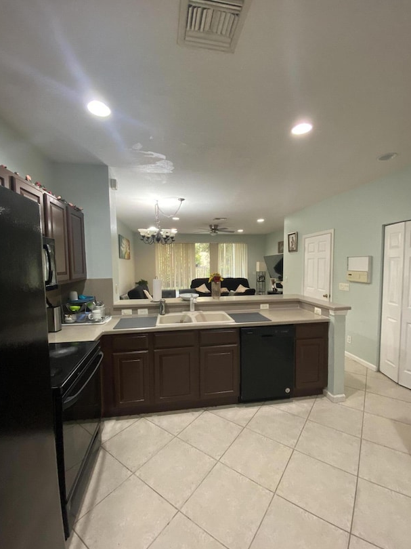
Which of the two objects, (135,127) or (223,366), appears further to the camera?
(223,366)

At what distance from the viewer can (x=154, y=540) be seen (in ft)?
3.88

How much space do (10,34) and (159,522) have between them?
2694 millimetres

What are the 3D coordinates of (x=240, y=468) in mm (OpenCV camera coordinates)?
(254, 1419, 1615)

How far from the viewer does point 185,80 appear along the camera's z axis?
1.42 metres

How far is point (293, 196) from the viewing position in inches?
153

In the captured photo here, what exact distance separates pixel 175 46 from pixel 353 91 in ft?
3.81

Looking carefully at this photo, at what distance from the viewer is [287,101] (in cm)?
157

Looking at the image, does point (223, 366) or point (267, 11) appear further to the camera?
point (223, 366)

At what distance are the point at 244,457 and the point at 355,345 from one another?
8.67 ft

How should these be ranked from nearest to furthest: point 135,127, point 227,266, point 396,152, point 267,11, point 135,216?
point 267,11
point 135,127
point 396,152
point 135,216
point 227,266

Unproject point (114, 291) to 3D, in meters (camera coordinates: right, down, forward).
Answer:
(-1.09, 0.21, 2.72)

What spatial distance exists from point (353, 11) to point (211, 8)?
64cm

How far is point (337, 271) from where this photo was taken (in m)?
3.71

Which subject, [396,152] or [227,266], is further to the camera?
[227,266]

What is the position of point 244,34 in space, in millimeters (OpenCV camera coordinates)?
(191, -1179, 1125)

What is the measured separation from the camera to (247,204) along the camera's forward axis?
14.5 ft

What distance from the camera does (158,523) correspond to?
126cm

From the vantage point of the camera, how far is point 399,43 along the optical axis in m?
1.17

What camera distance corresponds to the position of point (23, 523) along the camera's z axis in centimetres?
69

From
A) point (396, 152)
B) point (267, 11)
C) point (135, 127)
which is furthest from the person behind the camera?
point (396, 152)

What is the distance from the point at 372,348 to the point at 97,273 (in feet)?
12.4

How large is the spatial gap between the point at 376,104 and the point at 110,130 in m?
2.04
